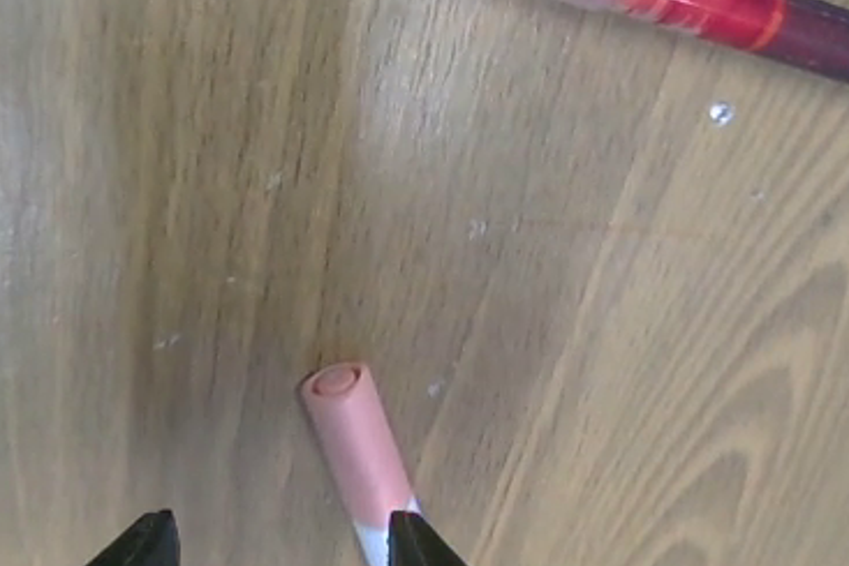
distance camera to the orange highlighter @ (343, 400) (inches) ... 6
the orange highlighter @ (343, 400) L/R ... right
